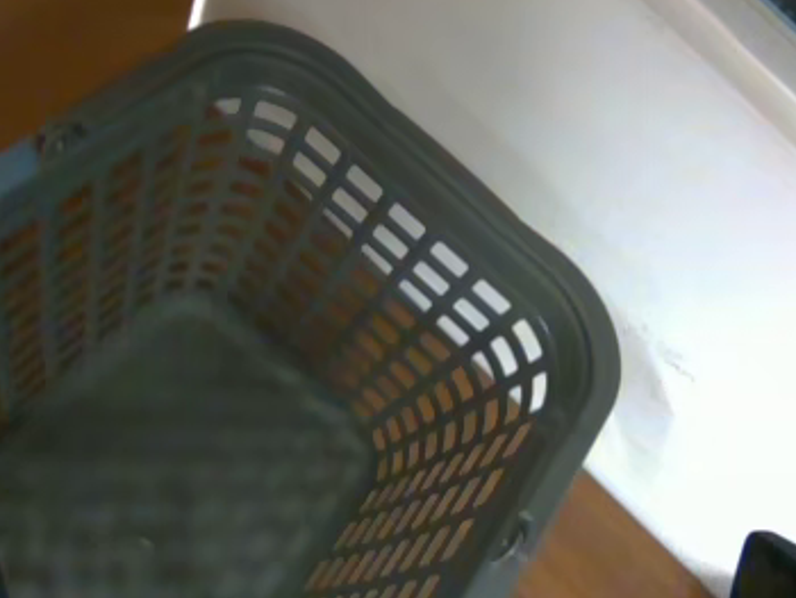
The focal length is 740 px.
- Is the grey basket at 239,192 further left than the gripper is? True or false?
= True.
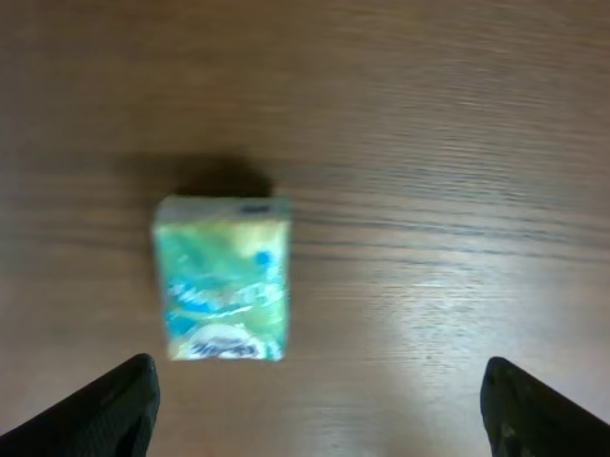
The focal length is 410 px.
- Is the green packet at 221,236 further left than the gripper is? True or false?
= True.
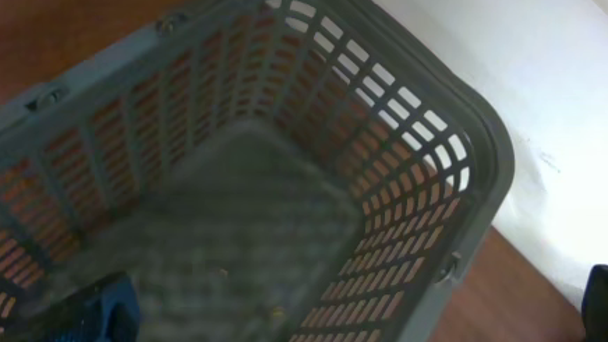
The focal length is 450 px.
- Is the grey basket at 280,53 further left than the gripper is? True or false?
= True.
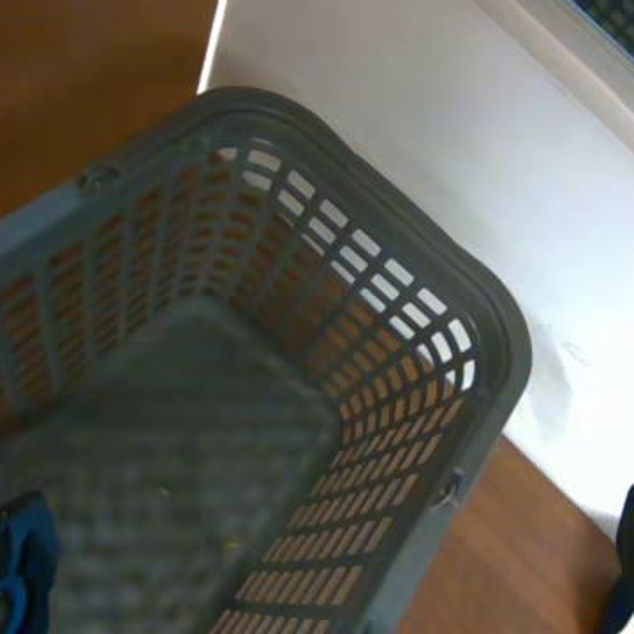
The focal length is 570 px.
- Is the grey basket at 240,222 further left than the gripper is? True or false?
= True.
